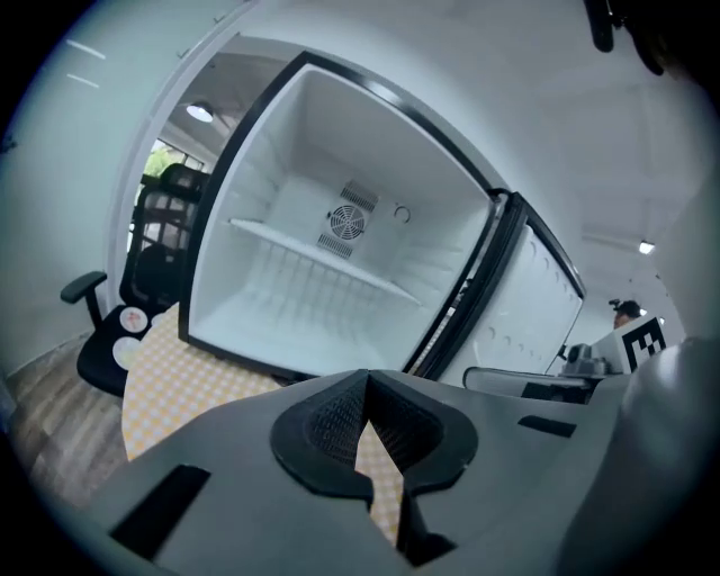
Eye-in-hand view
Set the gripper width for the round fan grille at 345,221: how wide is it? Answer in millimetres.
80 mm

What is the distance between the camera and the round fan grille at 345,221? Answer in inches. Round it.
15 in

